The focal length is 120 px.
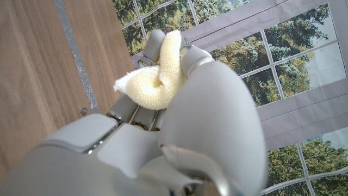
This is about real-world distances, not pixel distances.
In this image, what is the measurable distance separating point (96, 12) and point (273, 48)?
0.570 meters

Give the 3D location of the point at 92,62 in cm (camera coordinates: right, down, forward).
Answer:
(-18.0, -7.8, 25.9)

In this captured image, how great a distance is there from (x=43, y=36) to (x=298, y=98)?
669 millimetres

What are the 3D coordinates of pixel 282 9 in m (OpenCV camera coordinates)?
(0.355, -0.290, 0.406)

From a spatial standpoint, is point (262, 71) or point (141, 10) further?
point (141, 10)

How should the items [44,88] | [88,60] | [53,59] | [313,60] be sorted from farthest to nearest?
[313,60]
[88,60]
[53,59]
[44,88]

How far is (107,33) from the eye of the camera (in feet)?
1.188

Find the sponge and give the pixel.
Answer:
(152, 81)

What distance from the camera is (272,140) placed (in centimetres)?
43.6

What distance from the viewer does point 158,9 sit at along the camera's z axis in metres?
0.458

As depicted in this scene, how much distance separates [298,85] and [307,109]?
3.28 inches

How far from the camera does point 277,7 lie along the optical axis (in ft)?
1.336

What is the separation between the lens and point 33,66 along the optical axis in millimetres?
154

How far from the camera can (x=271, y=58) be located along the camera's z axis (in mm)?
420

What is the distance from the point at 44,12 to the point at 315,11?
2.316ft

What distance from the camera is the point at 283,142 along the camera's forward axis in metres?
0.431

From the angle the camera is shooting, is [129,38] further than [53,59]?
Yes

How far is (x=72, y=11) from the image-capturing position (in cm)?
25.0
